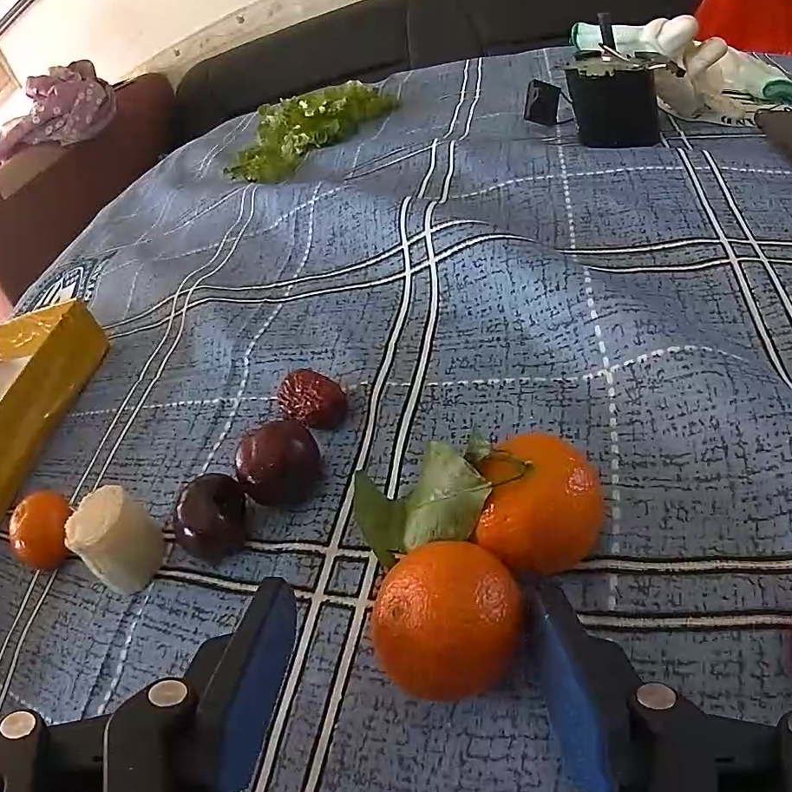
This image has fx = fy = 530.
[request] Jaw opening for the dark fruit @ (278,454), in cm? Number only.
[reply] 2.8
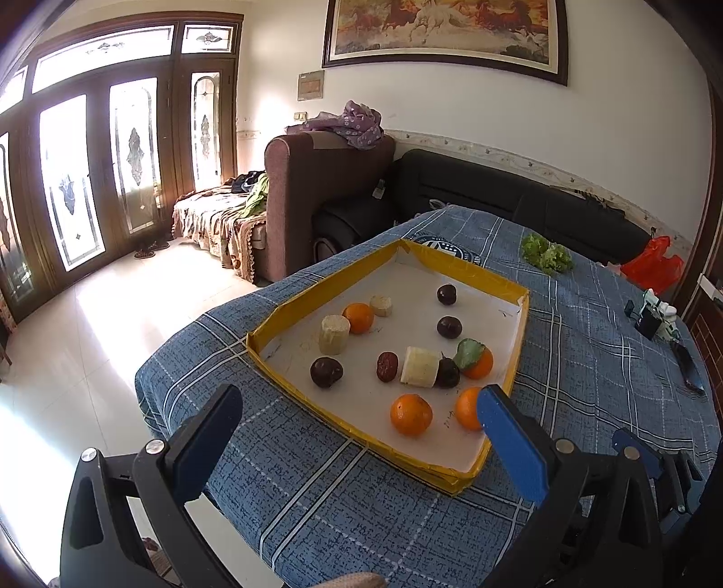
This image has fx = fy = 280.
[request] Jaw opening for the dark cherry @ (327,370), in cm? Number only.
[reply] 2.8
